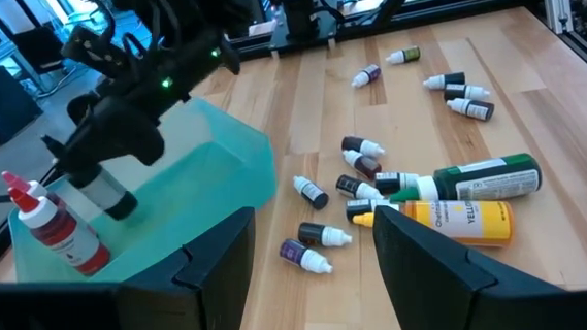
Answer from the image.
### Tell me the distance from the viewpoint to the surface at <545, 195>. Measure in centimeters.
29.1

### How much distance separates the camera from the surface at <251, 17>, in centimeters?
36.5

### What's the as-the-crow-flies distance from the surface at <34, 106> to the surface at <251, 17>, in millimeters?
3435

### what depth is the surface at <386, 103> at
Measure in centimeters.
44.3

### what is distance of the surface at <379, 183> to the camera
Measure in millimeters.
325

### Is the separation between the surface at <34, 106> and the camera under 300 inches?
yes

